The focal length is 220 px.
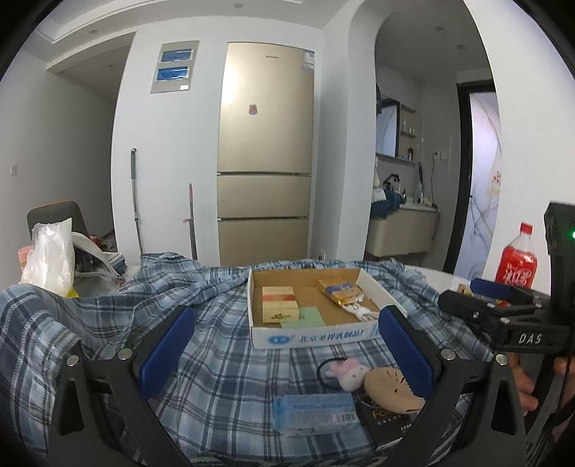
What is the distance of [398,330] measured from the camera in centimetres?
8.3

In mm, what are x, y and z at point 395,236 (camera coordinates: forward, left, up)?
(1580, -840, 44)

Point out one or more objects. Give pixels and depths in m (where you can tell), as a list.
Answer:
- shallow cardboard box (313, 334): 0.276 m
- pink plush hair tie (347, 374)
- round tan disc (390, 390): 0.169 m
- gold fridge (264, 151): 1.110 m
- white plastic bag (50, 259)
- red soda bottle (516, 260)

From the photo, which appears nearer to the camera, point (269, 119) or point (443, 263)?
point (269, 119)

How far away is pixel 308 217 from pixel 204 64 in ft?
4.822

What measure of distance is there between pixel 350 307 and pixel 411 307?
0.132 meters

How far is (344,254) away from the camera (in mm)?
1535

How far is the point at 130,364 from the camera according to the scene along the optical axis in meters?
0.054

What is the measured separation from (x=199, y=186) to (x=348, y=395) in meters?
1.630

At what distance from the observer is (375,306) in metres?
0.391

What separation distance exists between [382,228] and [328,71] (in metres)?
1.330

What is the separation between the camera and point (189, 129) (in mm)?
1370

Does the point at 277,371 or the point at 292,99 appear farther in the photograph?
the point at 292,99

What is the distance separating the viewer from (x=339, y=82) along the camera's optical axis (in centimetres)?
126.1

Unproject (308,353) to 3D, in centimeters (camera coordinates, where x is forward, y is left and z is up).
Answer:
(27.7, -3.0, -15.4)

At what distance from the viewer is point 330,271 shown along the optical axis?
0.458m

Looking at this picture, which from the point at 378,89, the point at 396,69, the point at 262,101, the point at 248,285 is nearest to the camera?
the point at 248,285

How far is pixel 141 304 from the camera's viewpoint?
0.913ft
